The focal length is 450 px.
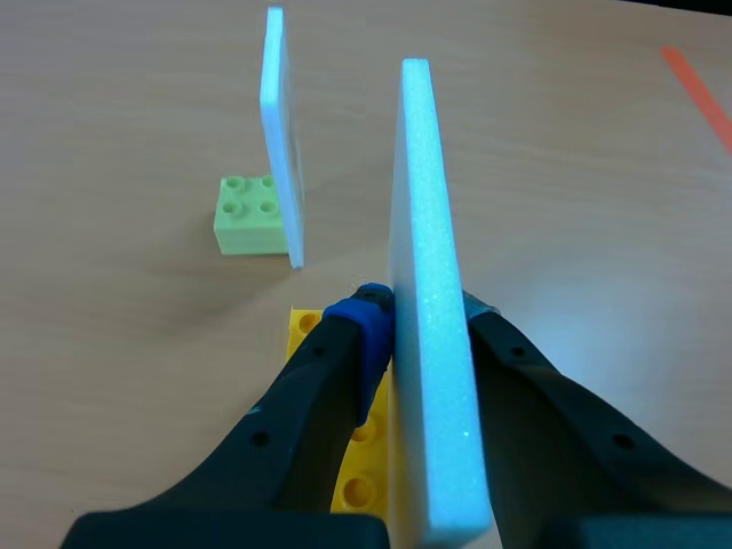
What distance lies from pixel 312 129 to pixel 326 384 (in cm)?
22.2

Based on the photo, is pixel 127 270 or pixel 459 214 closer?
pixel 127 270

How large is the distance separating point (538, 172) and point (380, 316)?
0.203m

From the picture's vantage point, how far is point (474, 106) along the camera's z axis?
0.307 m

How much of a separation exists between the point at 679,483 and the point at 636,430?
1.1 centimetres

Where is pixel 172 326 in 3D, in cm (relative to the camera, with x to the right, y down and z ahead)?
(-8.1, 1.7, 18.4)

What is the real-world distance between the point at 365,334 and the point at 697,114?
1.196ft

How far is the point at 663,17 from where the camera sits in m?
0.444

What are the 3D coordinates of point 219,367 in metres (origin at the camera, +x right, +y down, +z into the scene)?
(-0.059, 0.033, 0.176)

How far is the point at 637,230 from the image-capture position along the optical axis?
24.9 cm

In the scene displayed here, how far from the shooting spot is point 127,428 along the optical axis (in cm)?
15.8

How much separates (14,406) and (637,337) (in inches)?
10.04

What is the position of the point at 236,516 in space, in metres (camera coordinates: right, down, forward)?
(-0.014, 0.025, 0.047)

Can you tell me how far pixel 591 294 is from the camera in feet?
0.715

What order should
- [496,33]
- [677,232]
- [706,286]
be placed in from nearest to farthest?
[706,286] → [677,232] → [496,33]

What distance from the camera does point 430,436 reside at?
0.067 meters

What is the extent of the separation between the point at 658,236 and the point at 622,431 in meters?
0.223

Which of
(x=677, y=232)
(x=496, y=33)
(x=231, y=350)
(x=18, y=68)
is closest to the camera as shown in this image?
(x=231, y=350)

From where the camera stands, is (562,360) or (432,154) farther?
(562,360)

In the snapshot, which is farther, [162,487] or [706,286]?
[706,286]

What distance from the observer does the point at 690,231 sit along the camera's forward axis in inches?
9.97

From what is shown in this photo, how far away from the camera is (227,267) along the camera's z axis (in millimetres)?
205

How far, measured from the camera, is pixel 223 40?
326mm
